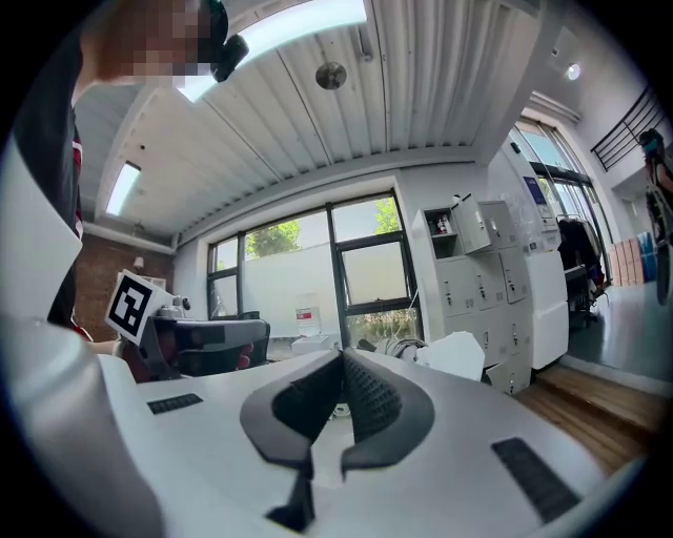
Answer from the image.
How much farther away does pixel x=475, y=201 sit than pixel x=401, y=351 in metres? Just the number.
0.60

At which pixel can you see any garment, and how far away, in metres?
x=404, y=347, 0.36 m

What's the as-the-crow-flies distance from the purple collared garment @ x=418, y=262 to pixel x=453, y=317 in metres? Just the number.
Not found

